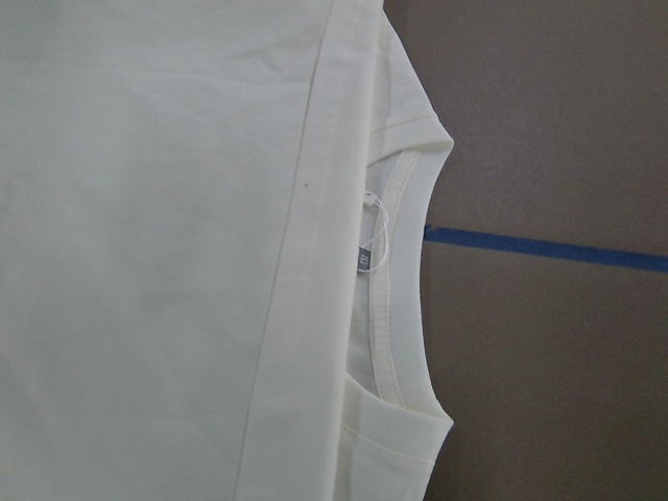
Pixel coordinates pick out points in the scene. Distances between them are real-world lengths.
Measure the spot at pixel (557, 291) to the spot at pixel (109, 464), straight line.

250 millimeters.

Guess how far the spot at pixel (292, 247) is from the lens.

275 millimeters.

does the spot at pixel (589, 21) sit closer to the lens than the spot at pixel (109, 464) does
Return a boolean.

False

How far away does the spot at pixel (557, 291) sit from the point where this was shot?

272 millimeters.

